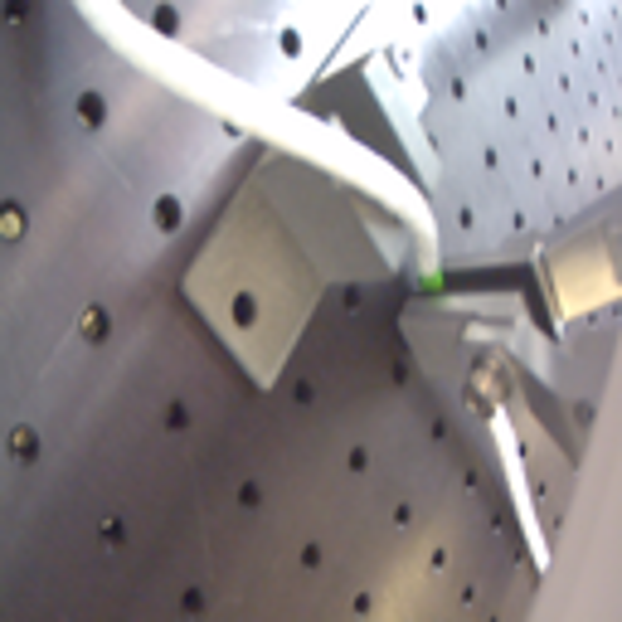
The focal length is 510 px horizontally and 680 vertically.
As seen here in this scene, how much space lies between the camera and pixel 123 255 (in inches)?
4.19

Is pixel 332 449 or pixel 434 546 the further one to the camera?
pixel 434 546

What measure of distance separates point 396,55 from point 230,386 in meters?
0.085

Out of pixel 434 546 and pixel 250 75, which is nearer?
pixel 250 75

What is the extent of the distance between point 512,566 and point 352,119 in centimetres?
15.9

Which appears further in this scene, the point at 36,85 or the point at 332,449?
the point at 332,449

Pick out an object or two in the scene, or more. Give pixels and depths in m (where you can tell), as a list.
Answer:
- cable (293, 133)
- fixture (255, 274): 0.122 m

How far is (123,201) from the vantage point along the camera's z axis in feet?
0.348

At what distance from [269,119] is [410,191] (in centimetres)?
3.4

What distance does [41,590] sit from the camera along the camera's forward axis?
0.311ft

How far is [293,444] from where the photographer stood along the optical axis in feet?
0.436

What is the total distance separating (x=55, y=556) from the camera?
97 millimetres

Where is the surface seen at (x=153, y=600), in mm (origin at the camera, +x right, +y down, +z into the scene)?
(-39, 51, 110)

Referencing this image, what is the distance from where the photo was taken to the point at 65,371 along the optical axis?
9.9cm

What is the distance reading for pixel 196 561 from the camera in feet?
0.384

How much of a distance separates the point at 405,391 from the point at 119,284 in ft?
0.296

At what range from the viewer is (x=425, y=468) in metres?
0.163

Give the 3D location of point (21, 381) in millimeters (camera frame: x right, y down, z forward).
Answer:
(-61, 10, 94)
